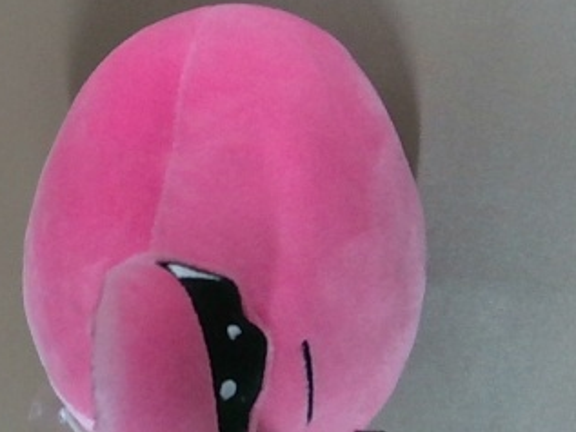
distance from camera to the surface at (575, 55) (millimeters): 279
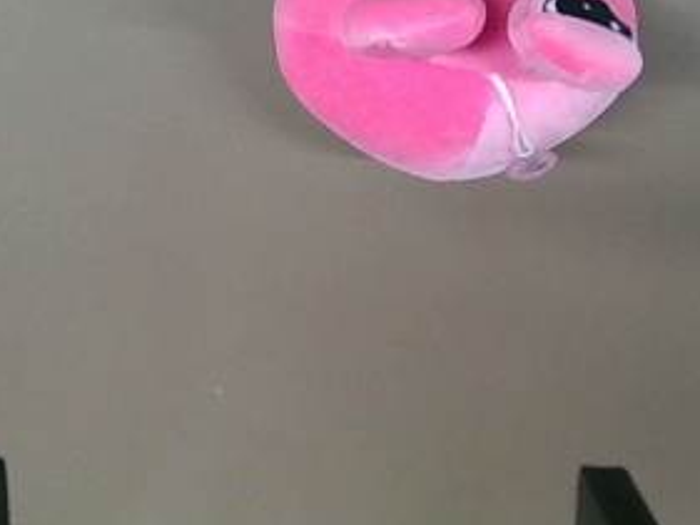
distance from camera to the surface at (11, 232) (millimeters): 637
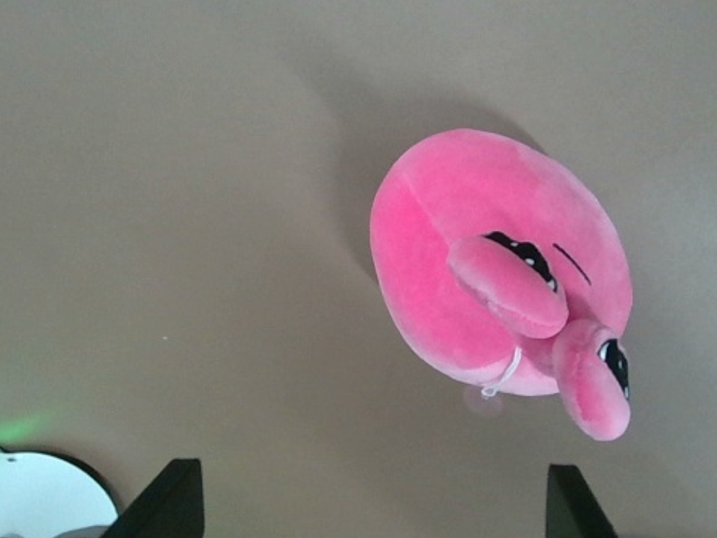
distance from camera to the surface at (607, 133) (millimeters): 400
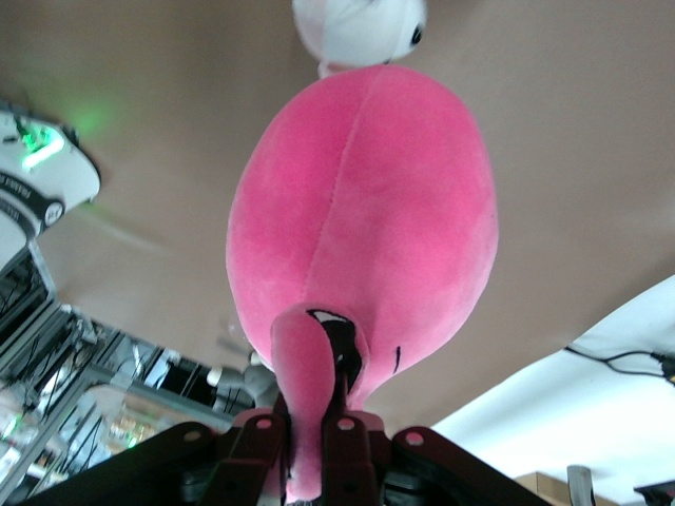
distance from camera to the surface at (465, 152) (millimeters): 189
